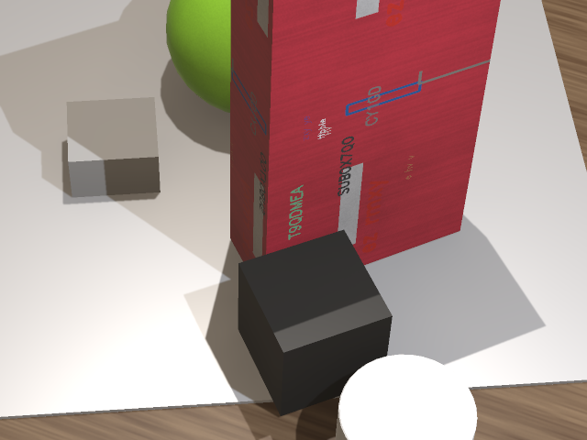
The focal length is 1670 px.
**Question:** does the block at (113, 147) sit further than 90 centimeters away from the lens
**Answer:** no

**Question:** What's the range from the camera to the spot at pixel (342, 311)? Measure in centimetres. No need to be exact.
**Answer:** Roughly 60 centimeters.

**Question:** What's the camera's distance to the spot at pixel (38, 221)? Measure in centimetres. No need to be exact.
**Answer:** Depth: 68 centimeters.

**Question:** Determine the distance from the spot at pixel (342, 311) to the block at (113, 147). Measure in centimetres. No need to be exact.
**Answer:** About 13 centimeters apart.

